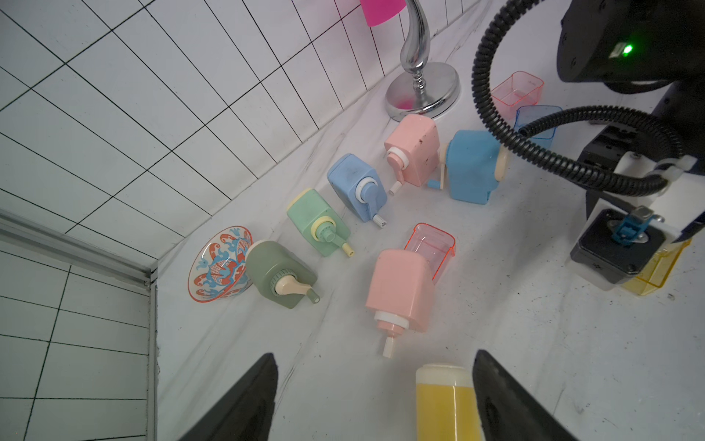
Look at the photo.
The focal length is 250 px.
> Which is nearer to us in this shot, point (516, 104) or the yellow pencil sharpener @ (447, 405)?
the yellow pencil sharpener @ (447, 405)
> Where along the depth axis is point (345, 193), counting from the camera?
33.4 centimeters
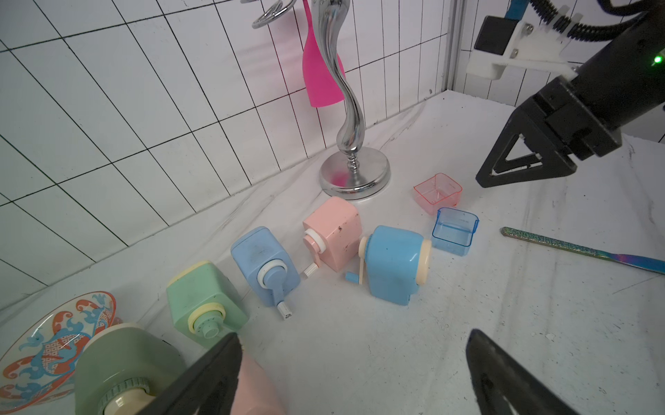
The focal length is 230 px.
> Which is nearer to us in this shot, the blue tray @ (454, 230) or point (397, 279)?
point (397, 279)
> Where along the depth axis is point (507, 286), counting from the camera?
28.4 centimeters
